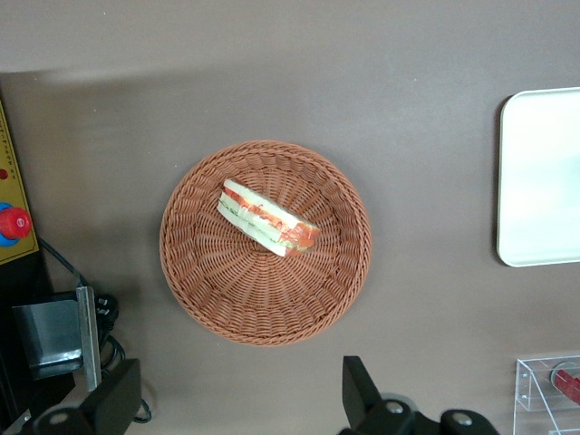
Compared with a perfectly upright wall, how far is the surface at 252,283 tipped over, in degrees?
Approx. 87 deg.
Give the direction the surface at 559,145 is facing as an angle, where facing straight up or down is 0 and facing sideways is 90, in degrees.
Approx. 0 deg.
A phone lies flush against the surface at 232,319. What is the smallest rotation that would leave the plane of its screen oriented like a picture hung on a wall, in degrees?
Approx. 32 deg.
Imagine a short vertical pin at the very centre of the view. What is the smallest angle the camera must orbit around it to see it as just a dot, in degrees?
Approx. 10 deg.
